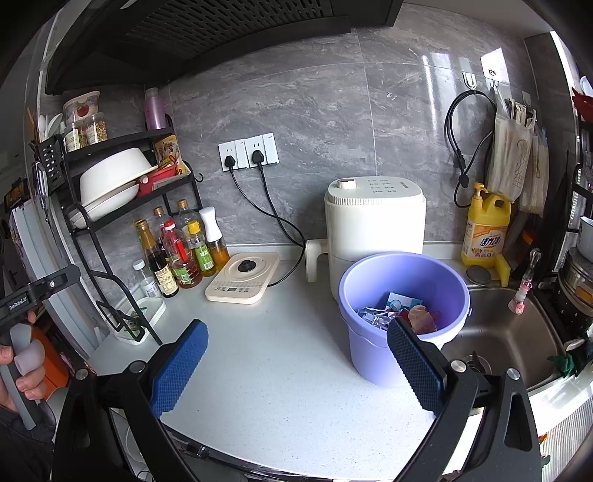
Tell me how far into the scene point 477,181 sits, measured from the camera.
459 millimeters

the depth at point 156,89?
461 millimeters

Which sits further from the lens, point 209,261 or point 318,308?
Point 209,261

